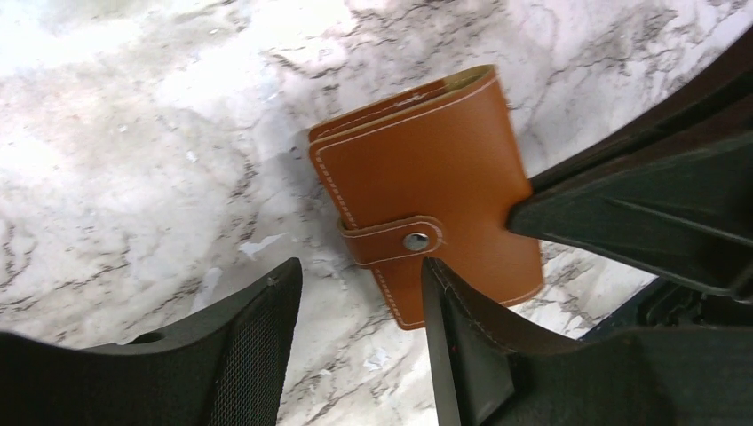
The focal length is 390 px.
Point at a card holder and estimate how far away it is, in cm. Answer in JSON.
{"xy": [427, 169], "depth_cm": 14.3}
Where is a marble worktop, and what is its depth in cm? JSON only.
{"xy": [134, 133], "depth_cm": 13.6}
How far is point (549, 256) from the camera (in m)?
0.260
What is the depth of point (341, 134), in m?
0.140
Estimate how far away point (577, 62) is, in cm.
23.4
